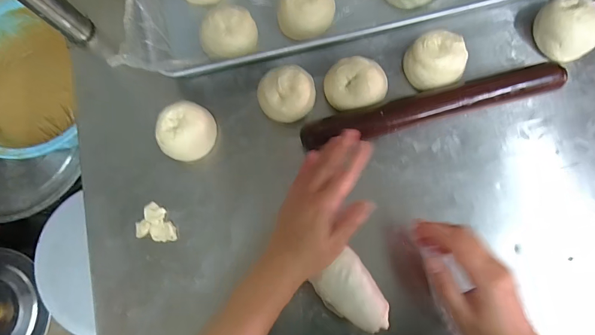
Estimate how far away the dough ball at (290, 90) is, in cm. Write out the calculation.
Edge pixels: (257, 94), (316, 94)
Real size ≈ 7.4 cm
Size in pixels = 316 − 257 = 59 px
Focal length ≈ 360 px
Distance from the camera = focal length × real size ÷ size in pixels = 360 × 7.4 ÷ 59 = 45.2 cm
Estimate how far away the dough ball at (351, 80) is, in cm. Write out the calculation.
Edge pixels: (323, 83), (388, 83)
Real size ≈ 8.2 cm
Size in pixels = 388 − 323 = 65 px
Distance from the camera = focal length × real size ÷ size in pixels = 360 × 8.2 ÷ 65 = 45.4 cm
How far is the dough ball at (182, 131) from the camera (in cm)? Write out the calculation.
Edge pixels: (155, 131), (217, 131)
Real size ≈ 8.0 cm
Size in pixels = 217 − 155 = 62 px
Distance from the camera = focal length × real size ÷ size in pixels = 360 × 8.0 ÷ 62 = 46.5 cm
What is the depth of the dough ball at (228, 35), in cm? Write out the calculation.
Edge pixels: (199, 31), (258, 31)
Real size ≈ 7.7 cm
Size in pixels = 258 − 199 = 59 px
Distance from the camera = focal length × real size ÷ size in pixels = 360 × 7.7 ÷ 59 = 47.0 cm
